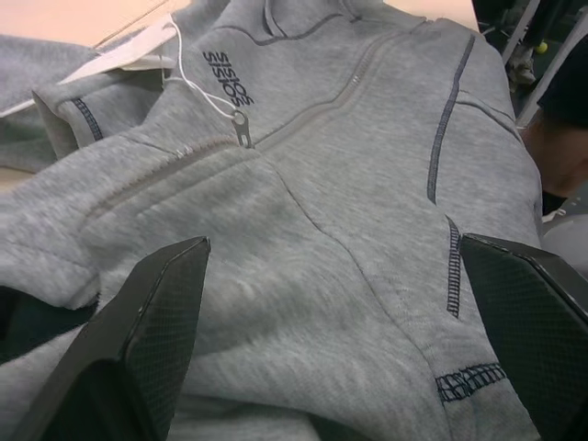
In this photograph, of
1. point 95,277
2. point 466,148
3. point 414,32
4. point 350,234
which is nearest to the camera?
point 95,277

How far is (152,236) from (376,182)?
4.20 inches

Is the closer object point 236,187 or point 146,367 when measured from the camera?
point 146,367

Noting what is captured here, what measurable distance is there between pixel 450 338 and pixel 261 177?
0.085m

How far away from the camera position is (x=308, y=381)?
95mm

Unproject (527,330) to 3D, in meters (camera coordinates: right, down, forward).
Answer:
(0.048, 0.022, 0.073)

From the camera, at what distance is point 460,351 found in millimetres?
118

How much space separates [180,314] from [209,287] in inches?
0.96

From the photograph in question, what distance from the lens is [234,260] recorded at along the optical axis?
4.52 inches

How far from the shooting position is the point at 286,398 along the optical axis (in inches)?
3.62

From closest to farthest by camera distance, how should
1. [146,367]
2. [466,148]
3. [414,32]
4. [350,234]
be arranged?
[146,367]
[350,234]
[466,148]
[414,32]

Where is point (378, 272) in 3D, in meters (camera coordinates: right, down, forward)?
(0.031, 0.018, 0.131)

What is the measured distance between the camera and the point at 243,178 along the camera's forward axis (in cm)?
12.7

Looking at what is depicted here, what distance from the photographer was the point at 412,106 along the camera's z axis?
22.3 cm

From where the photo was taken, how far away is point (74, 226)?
10.0 centimetres

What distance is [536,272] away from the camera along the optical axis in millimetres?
72

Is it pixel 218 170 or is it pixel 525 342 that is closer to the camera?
pixel 525 342

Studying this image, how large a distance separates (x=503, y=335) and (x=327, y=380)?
4.4 centimetres

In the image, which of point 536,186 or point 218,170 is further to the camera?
point 536,186

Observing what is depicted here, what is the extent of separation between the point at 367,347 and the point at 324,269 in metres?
0.028

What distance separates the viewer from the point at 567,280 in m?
0.068

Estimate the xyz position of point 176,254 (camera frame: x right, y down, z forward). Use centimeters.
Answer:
(-2.6, 0.7, 8.2)

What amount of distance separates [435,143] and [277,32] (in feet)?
0.435
